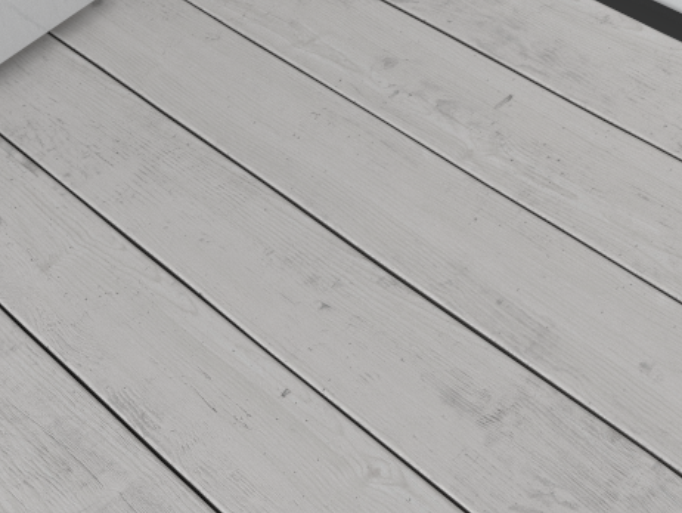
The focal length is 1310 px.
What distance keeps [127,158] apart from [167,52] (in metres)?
0.21

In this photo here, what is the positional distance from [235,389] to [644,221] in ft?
1.68

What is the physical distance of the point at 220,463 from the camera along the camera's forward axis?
1.40 meters

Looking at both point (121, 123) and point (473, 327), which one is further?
point (121, 123)

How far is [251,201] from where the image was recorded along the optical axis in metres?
1.64

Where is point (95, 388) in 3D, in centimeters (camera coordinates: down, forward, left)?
(15, 148, 28)

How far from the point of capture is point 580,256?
1523 mm

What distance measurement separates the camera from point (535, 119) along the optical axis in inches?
65.8

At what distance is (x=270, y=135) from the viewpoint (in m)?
1.71

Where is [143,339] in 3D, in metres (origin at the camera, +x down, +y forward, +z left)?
(0.10, 1.52, 0.23)

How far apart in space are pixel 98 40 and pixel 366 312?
654mm

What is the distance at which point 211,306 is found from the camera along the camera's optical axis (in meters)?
1.55

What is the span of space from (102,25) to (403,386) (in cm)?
79

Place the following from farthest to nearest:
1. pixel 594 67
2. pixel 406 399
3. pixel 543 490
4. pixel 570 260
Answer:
pixel 594 67 > pixel 570 260 > pixel 406 399 > pixel 543 490

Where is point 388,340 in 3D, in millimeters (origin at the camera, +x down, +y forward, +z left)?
(94, 1478, -53)

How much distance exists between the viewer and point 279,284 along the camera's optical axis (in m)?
1.55

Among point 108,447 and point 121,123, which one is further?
point 121,123

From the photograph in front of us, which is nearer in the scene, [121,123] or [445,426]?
[445,426]

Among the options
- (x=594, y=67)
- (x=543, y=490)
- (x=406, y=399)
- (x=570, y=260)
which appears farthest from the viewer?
(x=594, y=67)

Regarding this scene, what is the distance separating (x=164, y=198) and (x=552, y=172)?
19.1 inches

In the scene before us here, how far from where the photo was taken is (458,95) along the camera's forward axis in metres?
1.72

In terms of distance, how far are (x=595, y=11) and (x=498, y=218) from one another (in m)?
0.39

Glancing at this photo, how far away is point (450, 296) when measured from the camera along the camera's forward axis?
4.95 ft
